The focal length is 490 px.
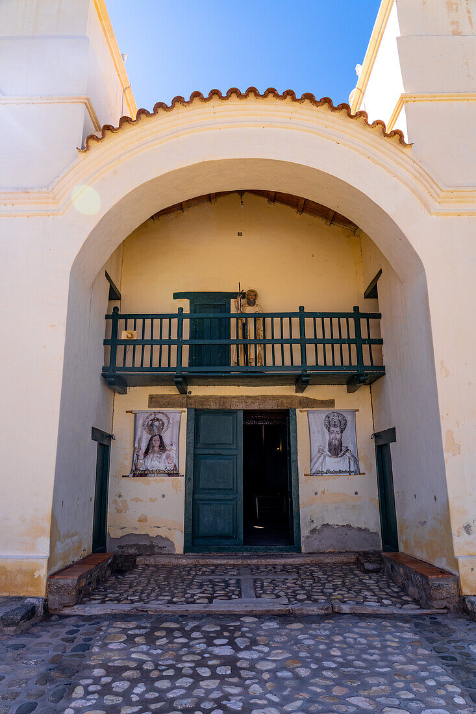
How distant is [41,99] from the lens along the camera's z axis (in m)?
6.38

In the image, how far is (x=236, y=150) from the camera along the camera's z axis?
20.3ft

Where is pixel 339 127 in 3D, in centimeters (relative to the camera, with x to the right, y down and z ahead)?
(127, -287, 611)

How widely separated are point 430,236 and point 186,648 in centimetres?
505

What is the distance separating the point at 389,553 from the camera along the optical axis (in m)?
6.63

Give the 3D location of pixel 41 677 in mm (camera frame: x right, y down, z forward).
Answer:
(-1422, 2321, 3527)

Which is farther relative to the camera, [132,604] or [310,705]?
[132,604]

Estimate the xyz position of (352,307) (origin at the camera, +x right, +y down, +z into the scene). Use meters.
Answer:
(2.01, -0.86, 8.60)

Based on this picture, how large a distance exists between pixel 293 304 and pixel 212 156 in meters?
3.21

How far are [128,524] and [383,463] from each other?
419cm

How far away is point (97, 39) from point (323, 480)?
298 inches

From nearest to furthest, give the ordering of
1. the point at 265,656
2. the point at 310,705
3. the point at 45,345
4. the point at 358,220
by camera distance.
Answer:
the point at 310,705 < the point at 265,656 < the point at 45,345 < the point at 358,220

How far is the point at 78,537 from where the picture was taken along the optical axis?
620cm

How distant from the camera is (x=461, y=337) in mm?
5527

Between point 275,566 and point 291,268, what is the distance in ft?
16.3

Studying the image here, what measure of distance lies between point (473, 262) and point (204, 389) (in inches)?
178

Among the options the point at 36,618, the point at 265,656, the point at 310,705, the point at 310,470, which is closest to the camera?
the point at 310,705

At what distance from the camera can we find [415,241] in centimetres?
579

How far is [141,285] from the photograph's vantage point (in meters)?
8.67

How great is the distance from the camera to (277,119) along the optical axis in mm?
6199

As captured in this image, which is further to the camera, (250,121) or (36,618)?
(250,121)

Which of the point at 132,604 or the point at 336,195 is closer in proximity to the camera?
the point at 132,604

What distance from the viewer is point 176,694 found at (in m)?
3.30
